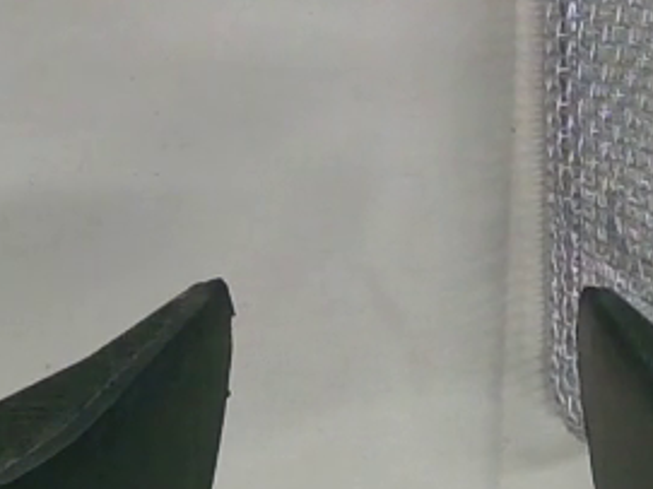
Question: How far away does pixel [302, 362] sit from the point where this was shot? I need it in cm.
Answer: About 25cm

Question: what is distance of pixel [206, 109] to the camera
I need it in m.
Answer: About 0.23m

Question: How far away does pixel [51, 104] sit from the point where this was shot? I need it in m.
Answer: About 0.21m

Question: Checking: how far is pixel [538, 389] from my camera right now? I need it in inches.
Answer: About 11in

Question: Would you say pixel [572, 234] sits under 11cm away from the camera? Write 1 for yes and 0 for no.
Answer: 0

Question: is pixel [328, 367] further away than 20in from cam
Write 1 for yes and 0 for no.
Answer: 0

